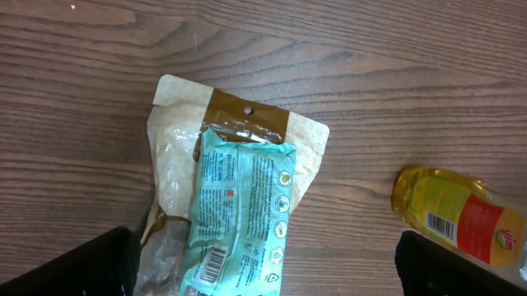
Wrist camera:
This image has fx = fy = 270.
Q: Moving the bottle @ (460, 219) which way, right or left, would make it less off-centre in the picture? Format: JSON
A: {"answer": "left"}
Q: Which edge of the image, right or left, should be trimmed inward to remove the bottle @ (460, 219) while keeping the teal pouch @ (243, 213)? Format: JSON
A: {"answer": "right"}
